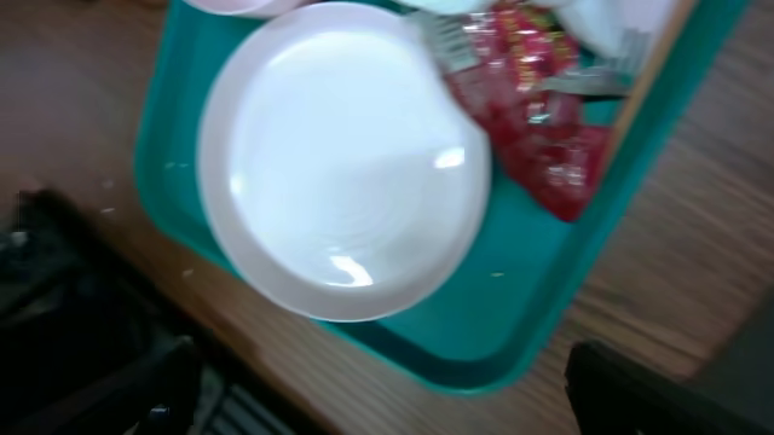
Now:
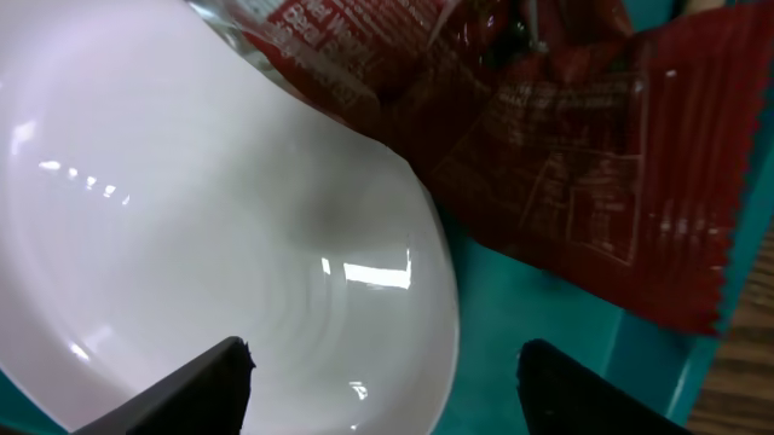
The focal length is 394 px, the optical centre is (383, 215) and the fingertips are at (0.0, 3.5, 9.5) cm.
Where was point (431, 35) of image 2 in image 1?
[512, 103]
